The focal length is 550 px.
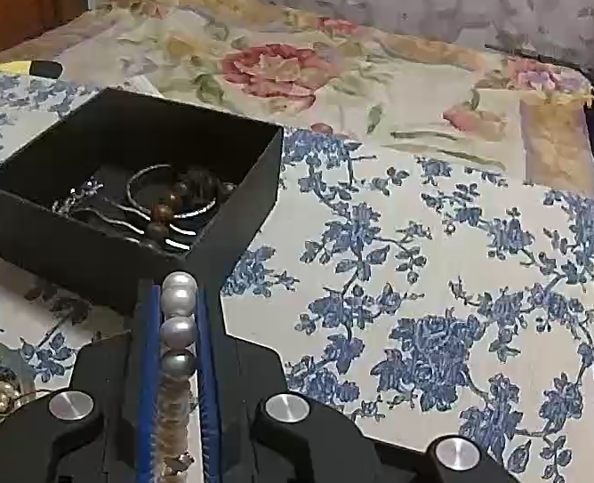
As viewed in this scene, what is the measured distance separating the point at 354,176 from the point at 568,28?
191.7cm

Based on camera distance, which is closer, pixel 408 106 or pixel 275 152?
pixel 275 152

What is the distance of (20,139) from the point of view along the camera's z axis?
388 mm

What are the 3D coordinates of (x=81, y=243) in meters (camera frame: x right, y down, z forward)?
(-0.102, 0.002, 0.247)

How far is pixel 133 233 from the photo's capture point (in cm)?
30.8

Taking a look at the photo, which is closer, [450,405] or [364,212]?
[450,405]

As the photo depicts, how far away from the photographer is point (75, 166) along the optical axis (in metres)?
0.33

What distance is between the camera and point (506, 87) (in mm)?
1194

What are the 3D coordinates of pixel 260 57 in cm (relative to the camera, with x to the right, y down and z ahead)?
(-7.6, -42.2, 121.5)

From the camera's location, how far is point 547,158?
3.200 feet

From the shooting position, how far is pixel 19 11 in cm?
116.1

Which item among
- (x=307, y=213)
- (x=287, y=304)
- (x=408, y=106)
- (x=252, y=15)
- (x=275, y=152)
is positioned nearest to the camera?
(x=287, y=304)

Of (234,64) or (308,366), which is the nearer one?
(308,366)

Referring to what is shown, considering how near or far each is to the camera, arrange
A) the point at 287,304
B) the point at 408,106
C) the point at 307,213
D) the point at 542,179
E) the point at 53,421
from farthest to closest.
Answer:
the point at 408,106, the point at 542,179, the point at 307,213, the point at 287,304, the point at 53,421

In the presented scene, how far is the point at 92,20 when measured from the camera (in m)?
1.24

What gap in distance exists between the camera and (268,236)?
0.33 meters

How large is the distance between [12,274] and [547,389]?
300mm

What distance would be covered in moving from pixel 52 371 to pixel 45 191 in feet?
0.40

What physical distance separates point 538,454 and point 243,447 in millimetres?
214

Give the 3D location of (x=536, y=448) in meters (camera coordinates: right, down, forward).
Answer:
(0.120, 0.101, 0.235)

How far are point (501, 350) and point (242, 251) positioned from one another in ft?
0.51

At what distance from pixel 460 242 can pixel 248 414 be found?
285 mm

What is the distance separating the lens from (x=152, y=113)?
340 mm
